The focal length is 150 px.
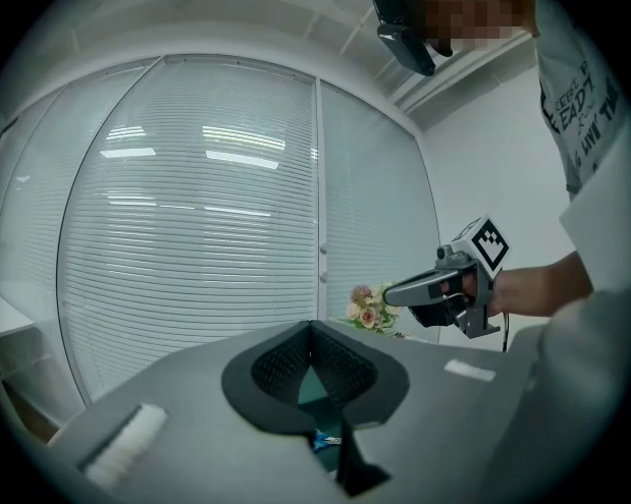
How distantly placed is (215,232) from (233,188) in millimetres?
168

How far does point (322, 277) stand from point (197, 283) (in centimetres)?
42.3

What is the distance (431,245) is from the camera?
997 mm

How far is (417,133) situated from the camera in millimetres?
1240

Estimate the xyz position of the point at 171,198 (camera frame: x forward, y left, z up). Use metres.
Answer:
(0.379, 0.475, 0.177)

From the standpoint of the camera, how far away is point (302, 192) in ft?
1.95

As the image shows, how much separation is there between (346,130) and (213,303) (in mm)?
1071

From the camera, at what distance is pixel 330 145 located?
68.9 cm

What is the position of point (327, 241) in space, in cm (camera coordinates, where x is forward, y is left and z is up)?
(61.6, -4.9, 4.1)

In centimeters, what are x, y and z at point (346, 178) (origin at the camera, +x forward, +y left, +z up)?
(70.2, -15.1, 35.9)

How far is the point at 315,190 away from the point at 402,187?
0.67 meters

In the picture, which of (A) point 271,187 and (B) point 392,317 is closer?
(B) point 392,317

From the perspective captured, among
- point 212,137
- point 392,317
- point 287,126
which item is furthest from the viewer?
point 287,126

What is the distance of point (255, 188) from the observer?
1.678 feet

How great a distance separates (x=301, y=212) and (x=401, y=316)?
2.521 feet

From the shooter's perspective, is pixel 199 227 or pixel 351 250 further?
pixel 351 250

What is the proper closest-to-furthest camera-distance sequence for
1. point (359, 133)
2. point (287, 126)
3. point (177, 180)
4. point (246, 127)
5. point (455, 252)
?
point (455, 252), point (177, 180), point (246, 127), point (287, 126), point (359, 133)

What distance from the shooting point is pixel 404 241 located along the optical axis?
0.84 m

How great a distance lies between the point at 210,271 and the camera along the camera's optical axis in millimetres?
426

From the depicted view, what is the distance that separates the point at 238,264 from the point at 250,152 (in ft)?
1.43

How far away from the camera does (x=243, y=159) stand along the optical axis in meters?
0.50

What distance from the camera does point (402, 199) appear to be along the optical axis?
0.89 meters
